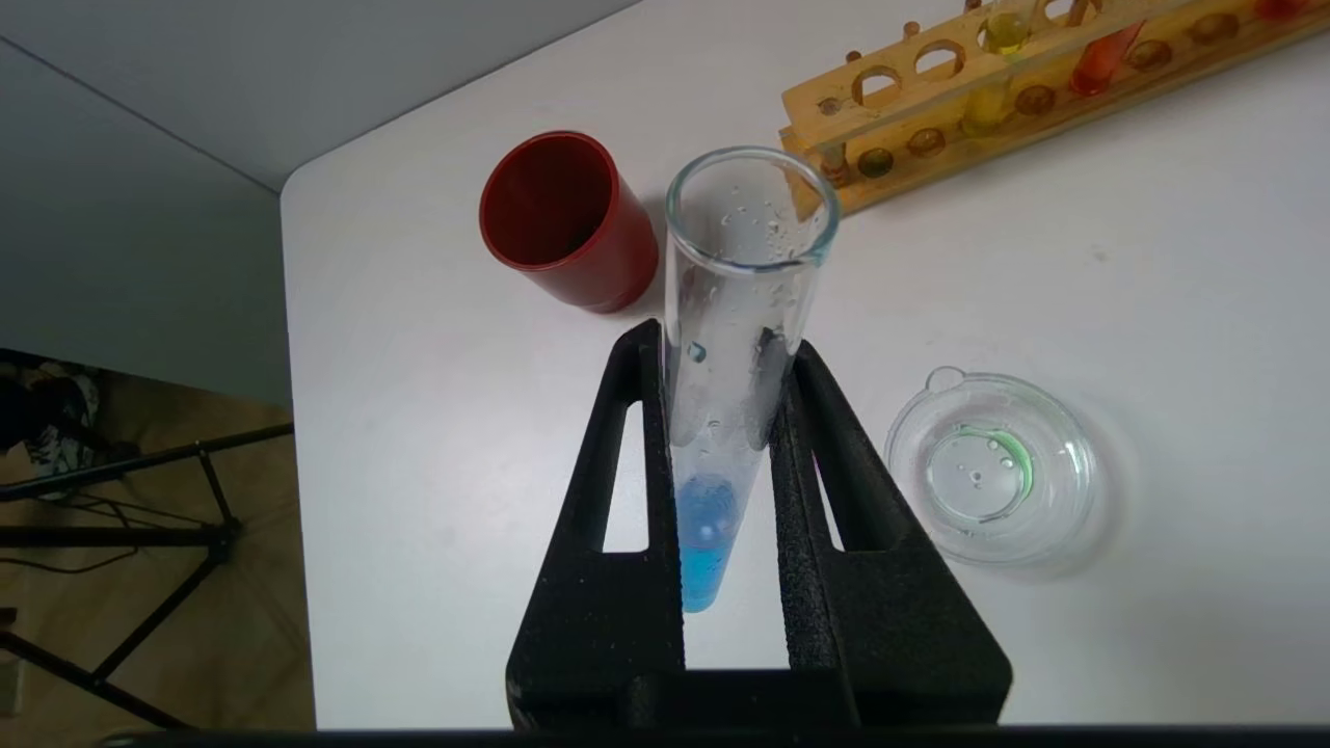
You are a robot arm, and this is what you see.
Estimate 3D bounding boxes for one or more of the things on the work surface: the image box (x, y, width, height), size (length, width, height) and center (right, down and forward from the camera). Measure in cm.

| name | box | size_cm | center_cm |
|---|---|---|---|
| red plastic cup | [479, 131, 179, 182] | [8.5, 8.2, 9.3] | [-4.8, -8.3, 39.7] |

